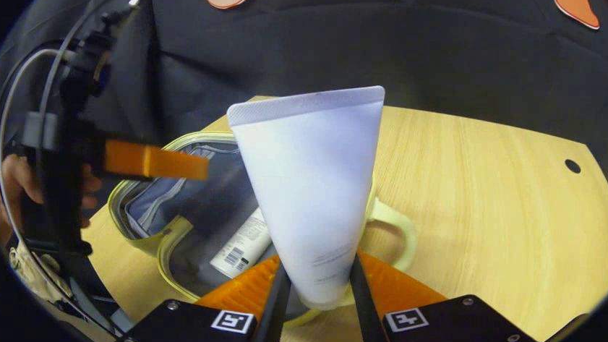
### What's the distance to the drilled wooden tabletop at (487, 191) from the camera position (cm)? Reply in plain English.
The drilled wooden tabletop at (487, 191) lies at roughly 30.3 cm from the camera.

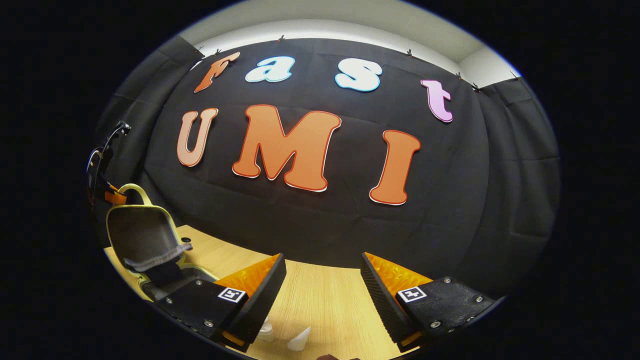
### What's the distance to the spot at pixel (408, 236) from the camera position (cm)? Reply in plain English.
The spot at pixel (408, 236) lies at roughly 56.5 cm from the camera.

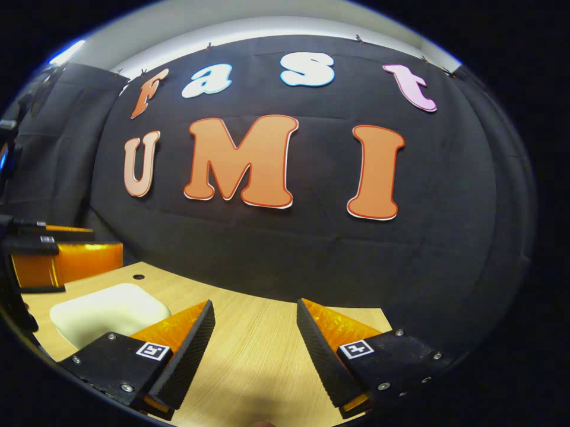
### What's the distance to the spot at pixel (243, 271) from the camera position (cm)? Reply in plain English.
The spot at pixel (243, 271) lies at roughly 59.4 cm from the camera.

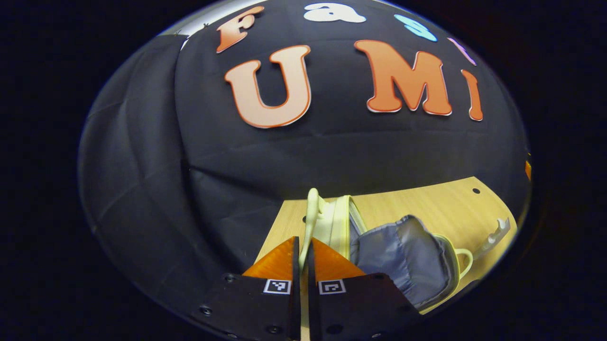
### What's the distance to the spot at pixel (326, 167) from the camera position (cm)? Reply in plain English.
The spot at pixel (326, 167) lies at roughly 60.1 cm from the camera.

